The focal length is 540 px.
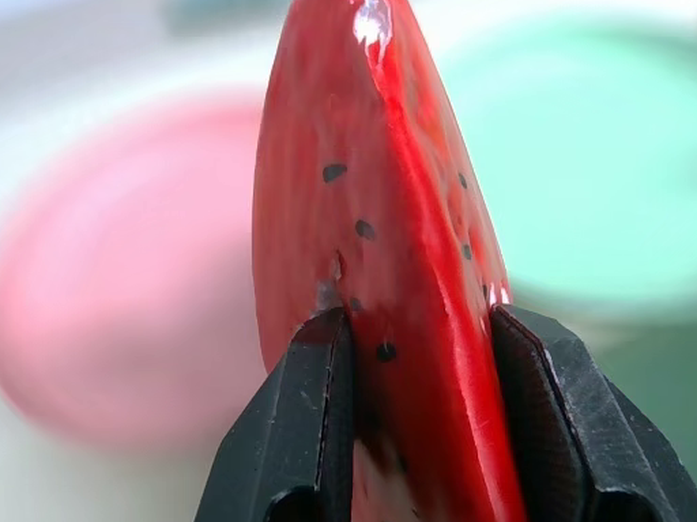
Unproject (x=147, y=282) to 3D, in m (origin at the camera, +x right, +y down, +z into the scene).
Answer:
(-0.093, 0.010, 0.254)

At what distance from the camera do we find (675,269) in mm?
207

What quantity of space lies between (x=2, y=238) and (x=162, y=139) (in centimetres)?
9.8

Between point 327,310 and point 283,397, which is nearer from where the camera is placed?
point 283,397

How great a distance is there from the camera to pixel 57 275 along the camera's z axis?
0.261 meters

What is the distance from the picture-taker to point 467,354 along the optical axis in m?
0.069

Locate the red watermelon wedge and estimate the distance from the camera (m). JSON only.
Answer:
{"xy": [360, 154], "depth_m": 0.080}

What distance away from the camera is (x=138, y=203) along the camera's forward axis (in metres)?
0.287

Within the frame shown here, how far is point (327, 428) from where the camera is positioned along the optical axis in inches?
2.54

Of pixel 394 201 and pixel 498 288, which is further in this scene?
pixel 498 288

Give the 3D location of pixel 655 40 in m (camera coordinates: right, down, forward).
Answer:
(0.170, -0.123, 0.290)

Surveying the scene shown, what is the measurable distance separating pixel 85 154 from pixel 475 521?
31.6 centimetres

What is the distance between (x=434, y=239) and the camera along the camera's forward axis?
0.071 meters

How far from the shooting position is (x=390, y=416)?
0.079 m

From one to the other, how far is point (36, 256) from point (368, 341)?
0.245 m

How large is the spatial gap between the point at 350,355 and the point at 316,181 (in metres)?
0.031

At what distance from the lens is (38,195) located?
0.982 feet
